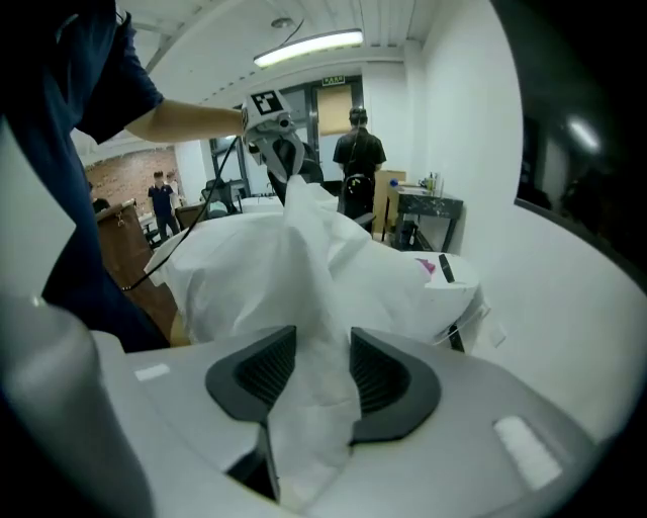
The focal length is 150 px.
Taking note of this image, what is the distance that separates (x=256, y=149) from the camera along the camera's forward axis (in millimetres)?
277

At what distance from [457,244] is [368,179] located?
99.1cm

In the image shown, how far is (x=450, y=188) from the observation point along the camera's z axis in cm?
104.7

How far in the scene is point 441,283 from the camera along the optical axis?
2.229 ft

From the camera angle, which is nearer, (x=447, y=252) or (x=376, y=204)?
(x=447, y=252)

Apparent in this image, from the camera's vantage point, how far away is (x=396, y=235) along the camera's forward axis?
1163 mm

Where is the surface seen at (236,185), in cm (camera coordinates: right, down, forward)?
(-203.3, -157.4, 306.8)

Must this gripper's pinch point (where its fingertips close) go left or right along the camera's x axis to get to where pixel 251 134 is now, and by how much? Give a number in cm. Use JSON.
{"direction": "left", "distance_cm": 13.5}

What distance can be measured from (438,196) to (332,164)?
206.5 centimetres

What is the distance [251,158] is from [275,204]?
1504 mm

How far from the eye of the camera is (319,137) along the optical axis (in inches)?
89.19

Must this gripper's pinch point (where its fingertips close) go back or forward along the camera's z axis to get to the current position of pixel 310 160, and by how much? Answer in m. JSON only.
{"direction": "forward", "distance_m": 0.501}

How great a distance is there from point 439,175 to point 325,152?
1.913 metres

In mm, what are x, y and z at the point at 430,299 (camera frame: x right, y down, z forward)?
(570, 248, 710)

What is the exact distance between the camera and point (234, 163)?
2847 millimetres

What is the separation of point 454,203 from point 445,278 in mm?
607

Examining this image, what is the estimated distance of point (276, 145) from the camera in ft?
0.859

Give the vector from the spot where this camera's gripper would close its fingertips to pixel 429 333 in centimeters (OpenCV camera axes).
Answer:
(72.0, 48.8, 74.6)

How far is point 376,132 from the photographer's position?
1.782 metres

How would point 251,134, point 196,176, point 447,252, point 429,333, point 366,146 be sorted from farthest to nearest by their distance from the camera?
point 196,176 > point 366,146 > point 447,252 > point 429,333 > point 251,134

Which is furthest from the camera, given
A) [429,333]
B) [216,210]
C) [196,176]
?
[196,176]

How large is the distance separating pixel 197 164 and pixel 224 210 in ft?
6.656

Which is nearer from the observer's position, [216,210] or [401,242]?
[401,242]

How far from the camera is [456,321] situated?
77.4 cm

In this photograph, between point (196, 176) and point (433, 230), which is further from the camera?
point (196, 176)

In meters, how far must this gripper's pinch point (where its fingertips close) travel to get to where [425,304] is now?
0.871

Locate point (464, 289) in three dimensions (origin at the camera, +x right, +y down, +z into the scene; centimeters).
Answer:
(72.8, 18.7, 61.9)
